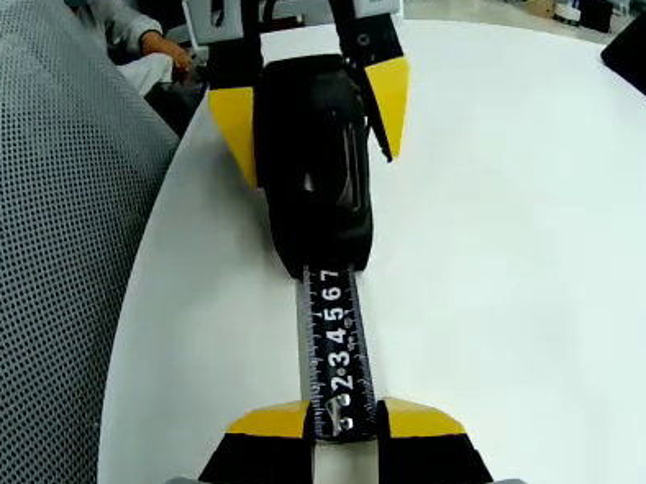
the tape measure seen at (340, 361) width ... 2.3 cm
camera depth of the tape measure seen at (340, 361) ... 12.7 cm
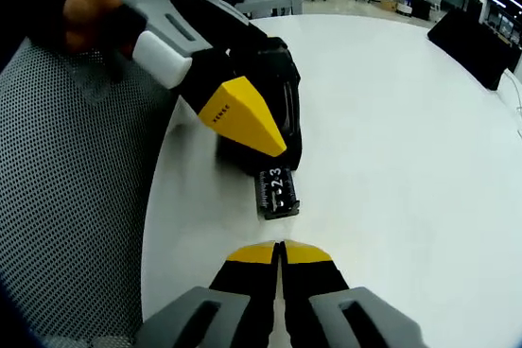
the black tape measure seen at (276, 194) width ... 2.7 cm
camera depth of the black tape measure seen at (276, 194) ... 13.3 cm
